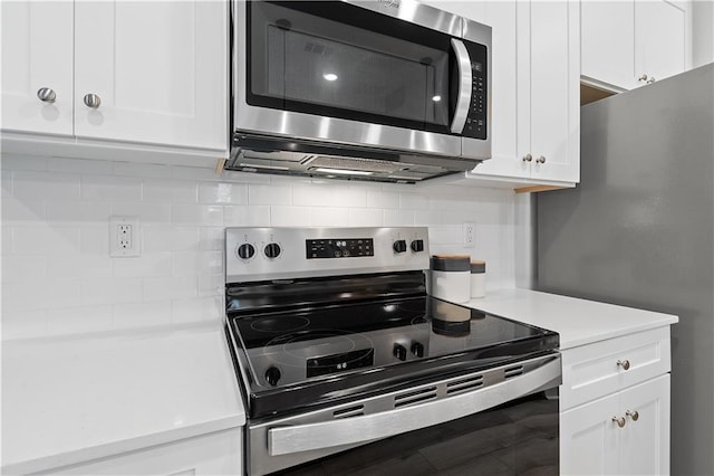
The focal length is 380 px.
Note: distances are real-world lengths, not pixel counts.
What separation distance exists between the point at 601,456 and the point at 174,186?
5.44 feet

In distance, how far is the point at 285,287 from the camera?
1.36m

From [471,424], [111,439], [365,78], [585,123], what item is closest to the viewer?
[111,439]

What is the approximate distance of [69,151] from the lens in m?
1.00

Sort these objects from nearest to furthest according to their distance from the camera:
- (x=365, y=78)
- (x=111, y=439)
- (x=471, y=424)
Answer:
1. (x=111, y=439)
2. (x=471, y=424)
3. (x=365, y=78)

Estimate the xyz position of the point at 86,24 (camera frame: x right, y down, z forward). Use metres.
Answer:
(-0.62, -0.49, 0.86)

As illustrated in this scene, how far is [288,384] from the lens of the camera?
0.74m

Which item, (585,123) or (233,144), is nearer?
(233,144)

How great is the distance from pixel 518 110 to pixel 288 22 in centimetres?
95

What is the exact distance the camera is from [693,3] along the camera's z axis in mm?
2008

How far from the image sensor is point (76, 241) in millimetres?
1128

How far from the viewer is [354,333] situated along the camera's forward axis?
1.13 metres

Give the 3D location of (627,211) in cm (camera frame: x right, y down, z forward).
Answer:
(113, -11, 157)

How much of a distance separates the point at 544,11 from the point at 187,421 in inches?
72.5

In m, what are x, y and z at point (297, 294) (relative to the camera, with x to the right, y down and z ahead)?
(-0.22, 0.21, 1.38)

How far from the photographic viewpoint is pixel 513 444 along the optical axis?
99 cm

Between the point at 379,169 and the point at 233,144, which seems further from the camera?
the point at 379,169

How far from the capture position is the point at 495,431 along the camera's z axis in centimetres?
95

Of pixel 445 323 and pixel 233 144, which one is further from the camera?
pixel 445 323

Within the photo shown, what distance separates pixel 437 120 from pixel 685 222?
1023 millimetres

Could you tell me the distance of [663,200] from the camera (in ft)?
4.77

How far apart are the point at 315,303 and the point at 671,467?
1.53 meters

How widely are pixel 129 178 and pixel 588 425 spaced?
5.39 feet
